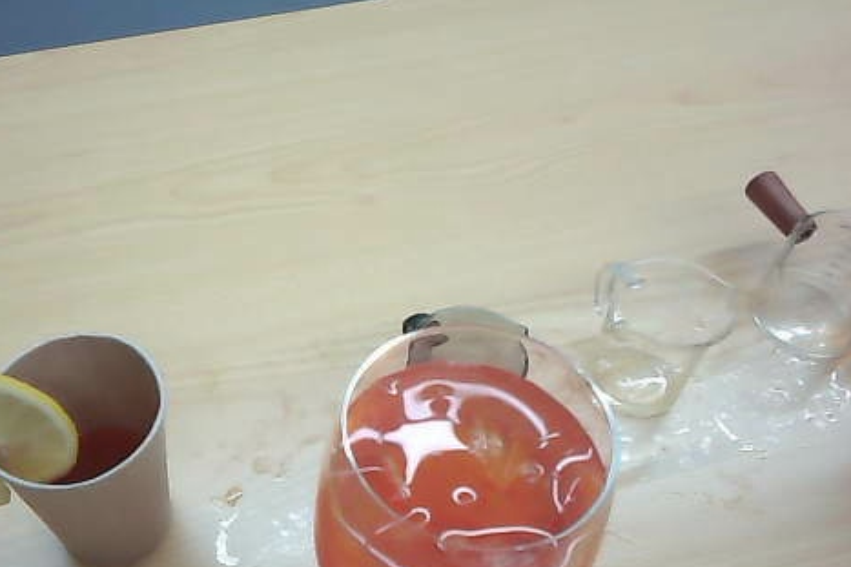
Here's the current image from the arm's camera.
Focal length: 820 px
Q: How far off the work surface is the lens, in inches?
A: The camera is at 14.2 inches.
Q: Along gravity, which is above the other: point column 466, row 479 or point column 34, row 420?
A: It's point column 466, row 479.
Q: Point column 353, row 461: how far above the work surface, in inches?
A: It's 7.5 inches up.
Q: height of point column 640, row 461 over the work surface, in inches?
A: It's 0.0 inches up.
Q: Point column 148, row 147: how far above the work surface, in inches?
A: It's 0.0 inches up.
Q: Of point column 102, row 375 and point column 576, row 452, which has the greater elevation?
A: It's point column 576, row 452.
